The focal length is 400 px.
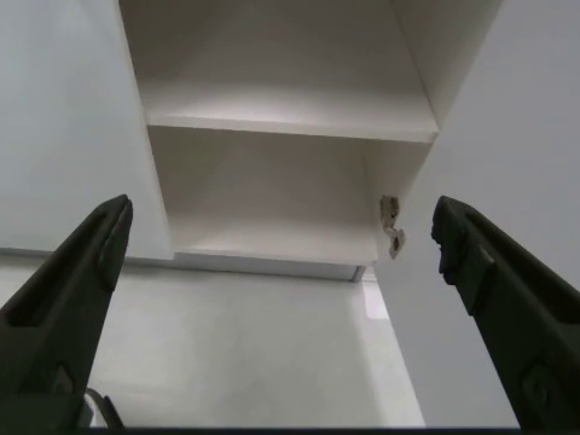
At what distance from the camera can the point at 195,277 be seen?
779 millimetres

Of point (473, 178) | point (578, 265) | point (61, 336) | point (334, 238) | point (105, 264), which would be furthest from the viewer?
point (334, 238)

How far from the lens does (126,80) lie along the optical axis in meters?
0.421

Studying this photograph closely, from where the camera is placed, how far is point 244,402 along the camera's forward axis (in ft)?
2.100

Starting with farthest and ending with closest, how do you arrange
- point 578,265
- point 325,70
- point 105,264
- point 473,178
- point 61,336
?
1. point 325,70
2. point 473,178
3. point 578,265
4. point 105,264
5. point 61,336

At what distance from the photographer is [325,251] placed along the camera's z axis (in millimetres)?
685

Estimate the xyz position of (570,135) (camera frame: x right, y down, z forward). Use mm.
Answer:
(209, -61, 310)

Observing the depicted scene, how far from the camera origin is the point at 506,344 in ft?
0.299

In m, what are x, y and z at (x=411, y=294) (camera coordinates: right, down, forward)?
(0.170, 0.109, 0.572)

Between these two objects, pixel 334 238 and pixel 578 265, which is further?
pixel 334 238

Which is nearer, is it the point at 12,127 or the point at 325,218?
the point at 12,127

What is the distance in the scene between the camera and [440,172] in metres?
0.490

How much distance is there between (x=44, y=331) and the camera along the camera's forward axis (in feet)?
0.232

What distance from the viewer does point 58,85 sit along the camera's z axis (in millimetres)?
426

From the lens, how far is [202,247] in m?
0.671

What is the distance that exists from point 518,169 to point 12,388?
396mm

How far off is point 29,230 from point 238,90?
0.449 meters

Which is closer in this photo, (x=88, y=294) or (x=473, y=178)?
(x=88, y=294)

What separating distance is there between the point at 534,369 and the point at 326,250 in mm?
605

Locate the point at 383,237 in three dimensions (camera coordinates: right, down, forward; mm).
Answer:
(150, 33, 656)

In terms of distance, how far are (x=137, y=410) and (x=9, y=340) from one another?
65.9 cm

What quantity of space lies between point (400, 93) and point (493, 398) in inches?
14.62

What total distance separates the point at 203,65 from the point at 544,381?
56.1 centimetres
